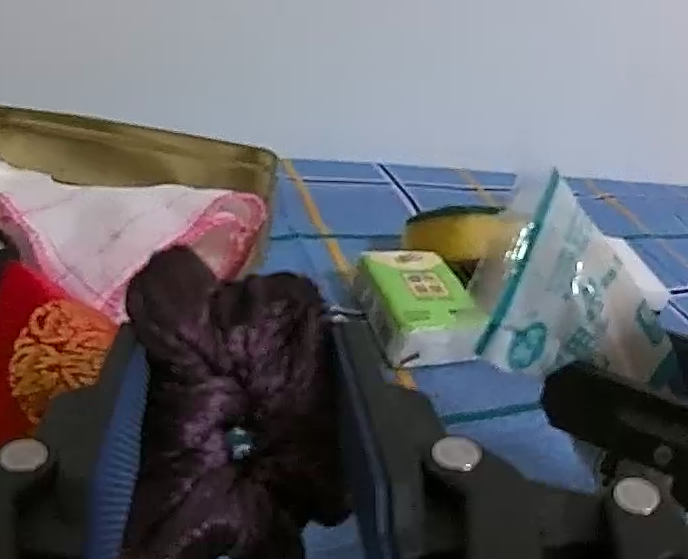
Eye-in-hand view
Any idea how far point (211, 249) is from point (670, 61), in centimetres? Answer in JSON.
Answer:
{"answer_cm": 55.3}
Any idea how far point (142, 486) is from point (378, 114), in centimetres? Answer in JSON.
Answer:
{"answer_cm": 41.3}
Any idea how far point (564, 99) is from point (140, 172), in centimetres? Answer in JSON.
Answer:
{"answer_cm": 39.7}
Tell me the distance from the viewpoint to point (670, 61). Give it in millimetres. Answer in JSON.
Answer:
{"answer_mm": 564}
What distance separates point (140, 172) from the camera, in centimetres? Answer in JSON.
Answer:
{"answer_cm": 35.6}
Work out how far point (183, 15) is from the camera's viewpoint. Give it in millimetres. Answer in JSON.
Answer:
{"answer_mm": 390}
